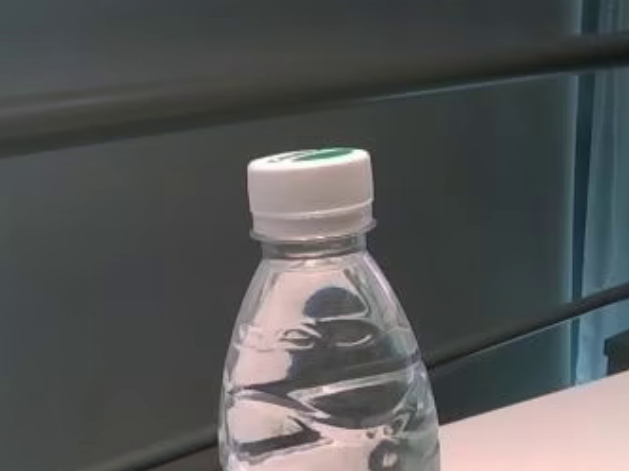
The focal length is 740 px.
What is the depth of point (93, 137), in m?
0.633
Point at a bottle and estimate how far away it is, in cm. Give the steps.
Pixel: (327, 403)
Edge pixels: (220, 426), (437, 426)
Size in the image = 437 - 220 = 217 px
Actual size ≈ 6.2 cm
Depth = focal length × actual size / size in the image = 740 × 6.2 / 217 = 21.1 cm
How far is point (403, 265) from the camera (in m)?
1.143
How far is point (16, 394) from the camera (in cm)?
92.1
